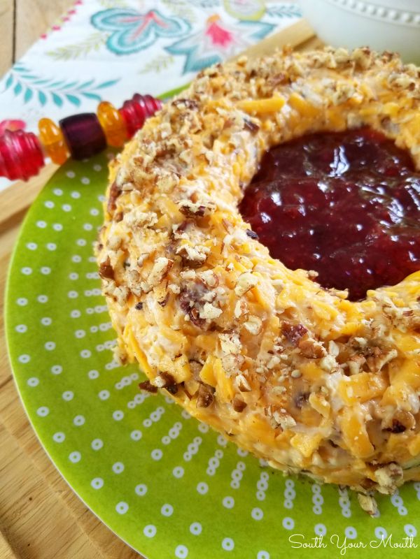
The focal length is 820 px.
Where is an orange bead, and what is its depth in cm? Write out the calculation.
Location: (52, 141)
Opposite edges: (42, 118), (62, 163)
Size in the image = sqrt((62 - 42)**2 + (163 - 118)**2) = 49 px
Physical size ~ 1.5 cm
Distance from the camera = focal length * physical size / size in the image = 820 * 1.5 / 49 = 25.1 cm
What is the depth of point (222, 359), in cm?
18.4
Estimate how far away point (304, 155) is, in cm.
22.4
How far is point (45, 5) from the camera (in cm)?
34.3
